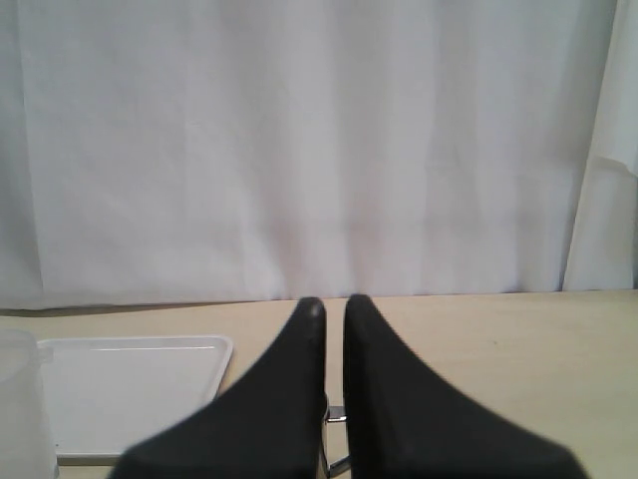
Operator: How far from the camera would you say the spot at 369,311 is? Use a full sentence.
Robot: The depth of the spot at 369,311 is 10.7 cm.
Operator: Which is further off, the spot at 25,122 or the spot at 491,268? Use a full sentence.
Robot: Between the spot at 491,268 and the spot at 25,122, the one that lies farther from the camera is the spot at 491,268.
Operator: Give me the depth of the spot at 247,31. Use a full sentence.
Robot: The spot at 247,31 is at a depth of 59.6 cm.
